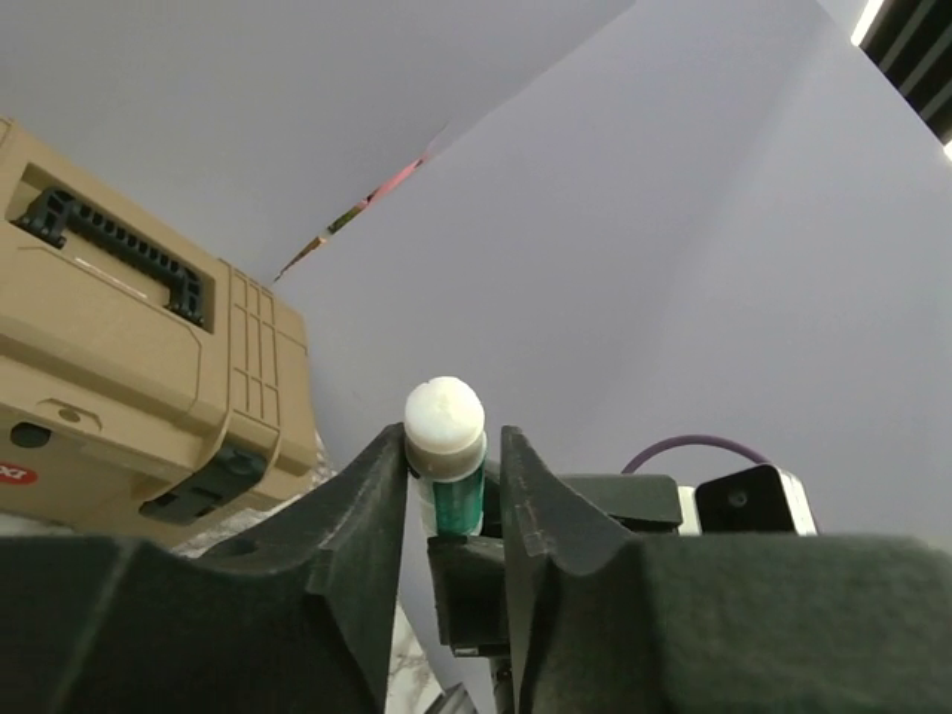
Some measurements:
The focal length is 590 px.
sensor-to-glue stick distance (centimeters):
12.7
